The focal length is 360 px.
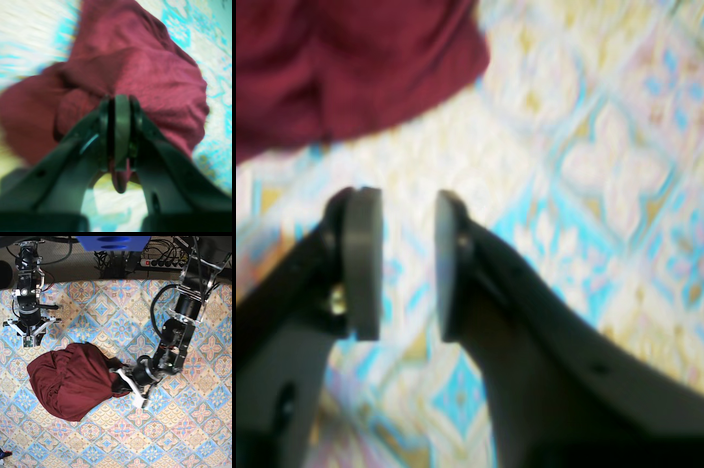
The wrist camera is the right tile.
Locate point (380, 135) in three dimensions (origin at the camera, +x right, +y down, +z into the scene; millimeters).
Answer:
(-50, -56, 196)

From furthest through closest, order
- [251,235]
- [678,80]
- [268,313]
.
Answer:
[678,80] → [251,235] → [268,313]

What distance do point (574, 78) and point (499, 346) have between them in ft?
0.765

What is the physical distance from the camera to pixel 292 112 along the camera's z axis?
0.565ft

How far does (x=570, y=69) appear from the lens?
262 mm

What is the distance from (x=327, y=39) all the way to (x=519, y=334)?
19.9 centimetres

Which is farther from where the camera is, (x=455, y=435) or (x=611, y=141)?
(x=611, y=141)

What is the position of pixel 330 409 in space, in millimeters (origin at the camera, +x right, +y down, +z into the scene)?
(-65, 83, 158)

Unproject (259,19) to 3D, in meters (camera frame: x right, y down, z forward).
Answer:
(-0.112, -0.115, 0.172)

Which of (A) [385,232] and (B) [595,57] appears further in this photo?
(B) [595,57]

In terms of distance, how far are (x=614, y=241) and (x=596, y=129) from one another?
77mm

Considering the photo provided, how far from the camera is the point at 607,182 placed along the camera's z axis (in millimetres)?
256

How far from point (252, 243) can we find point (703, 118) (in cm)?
33.1

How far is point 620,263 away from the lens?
9.71 inches

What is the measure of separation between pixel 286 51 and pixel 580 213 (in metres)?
0.198

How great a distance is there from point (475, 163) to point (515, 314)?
15.6 cm

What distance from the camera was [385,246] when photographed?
185 mm

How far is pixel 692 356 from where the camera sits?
0.255 m

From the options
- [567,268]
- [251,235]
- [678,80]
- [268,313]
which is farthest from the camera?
[678,80]

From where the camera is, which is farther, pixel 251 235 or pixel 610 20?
pixel 610 20

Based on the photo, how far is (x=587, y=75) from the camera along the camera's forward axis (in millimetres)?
267

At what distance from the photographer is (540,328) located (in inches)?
2.67

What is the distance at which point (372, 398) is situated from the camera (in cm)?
16.7
